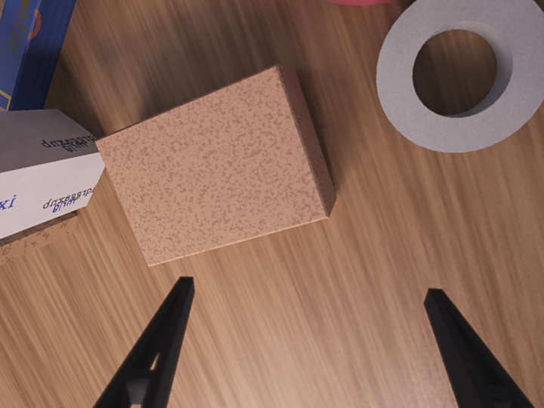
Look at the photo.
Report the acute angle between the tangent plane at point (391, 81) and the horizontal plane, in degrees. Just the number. 0
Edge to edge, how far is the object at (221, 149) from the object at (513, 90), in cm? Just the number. 2.9
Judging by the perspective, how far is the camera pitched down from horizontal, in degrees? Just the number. 69
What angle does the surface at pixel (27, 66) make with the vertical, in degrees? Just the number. 0
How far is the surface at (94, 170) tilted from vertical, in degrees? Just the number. 0
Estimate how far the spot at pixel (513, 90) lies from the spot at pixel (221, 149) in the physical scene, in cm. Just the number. 10.4
